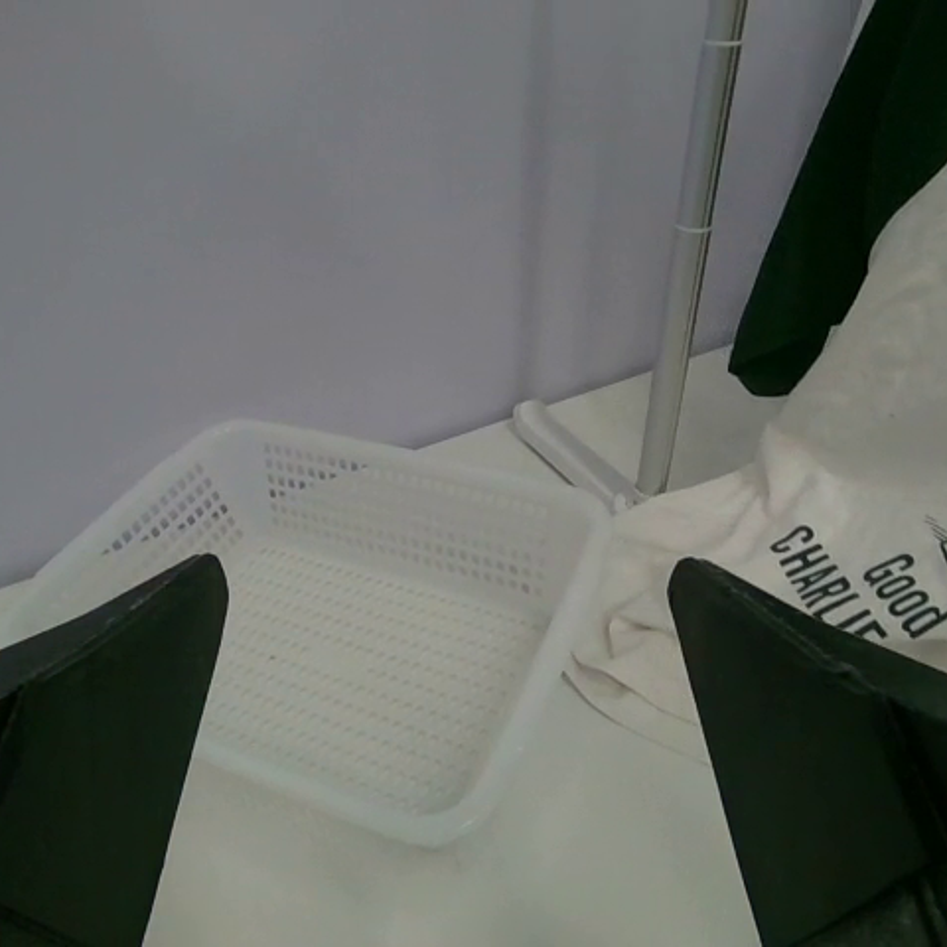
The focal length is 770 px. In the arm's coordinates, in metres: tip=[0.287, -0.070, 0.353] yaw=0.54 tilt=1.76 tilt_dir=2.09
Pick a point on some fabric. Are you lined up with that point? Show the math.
Fabric: at (930, 64)
Spot straight below the gripper: below the image
Gap right in the image ~ 0.244 m
Gap up in the image ~ 0.339 m
Image right, in the arm's axes = (cos(yaw), sin(yaw)) = (cos(0.54), sin(0.54)) = (0.858, 0.514)
Image up, in the arm's axes = (-sin(yaw), cos(yaw)) = (-0.514, 0.858)
Move = gap right * image right + gap up * image up = 0.244 * (0.858, 0.514) + 0.339 * (-0.514, 0.858) = (0.035, 0.416) m
New position = tip + move = (0.287, -0.070) + (0.035, 0.416) = (0.322, 0.346) m
Length of the move = sqrt(0.035**2 + 0.416**2) = 0.417 m
Lined up (within 0.02 m)? 0.417 >= 0.02, so no
